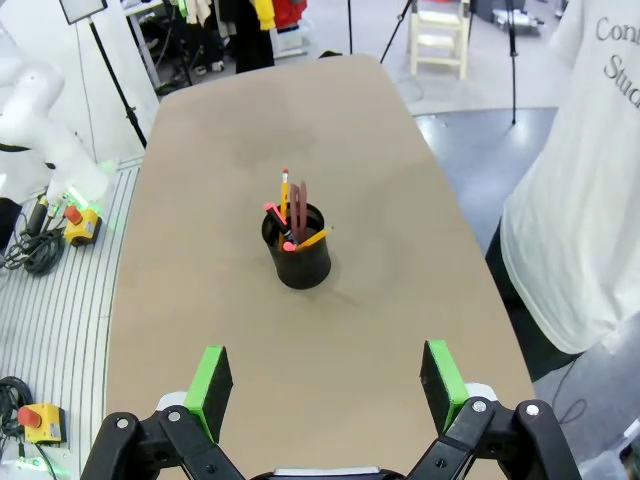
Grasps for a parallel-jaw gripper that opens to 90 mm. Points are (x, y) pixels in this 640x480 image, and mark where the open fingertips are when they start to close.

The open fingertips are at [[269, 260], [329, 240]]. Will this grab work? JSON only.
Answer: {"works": true}

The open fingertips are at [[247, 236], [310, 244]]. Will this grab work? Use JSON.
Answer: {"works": false, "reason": "finger_hits_object"}

